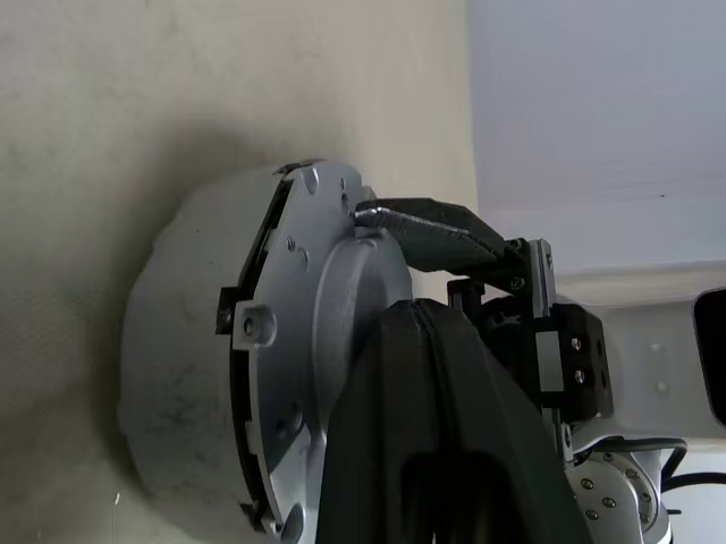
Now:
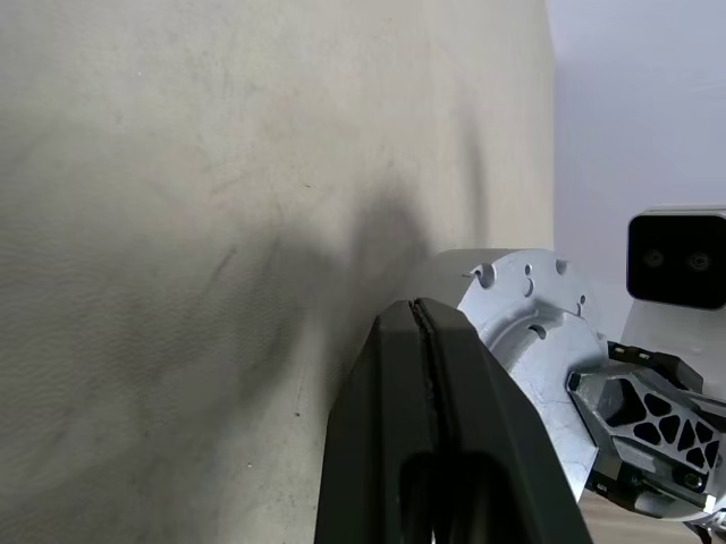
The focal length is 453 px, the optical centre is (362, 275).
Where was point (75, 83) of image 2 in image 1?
out of view
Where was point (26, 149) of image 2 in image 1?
out of view
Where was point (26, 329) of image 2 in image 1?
out of view
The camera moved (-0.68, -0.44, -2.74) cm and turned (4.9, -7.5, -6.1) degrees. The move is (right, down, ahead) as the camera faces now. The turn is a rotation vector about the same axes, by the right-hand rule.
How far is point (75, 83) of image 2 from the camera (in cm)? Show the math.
In image 1: out of view, so can't triangulate
Depth by eye ~ 6.7 cm
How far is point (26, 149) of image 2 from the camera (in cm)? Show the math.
In image 1: out of view, so can't triangulate
Depth by eye ~ 6.2 cm
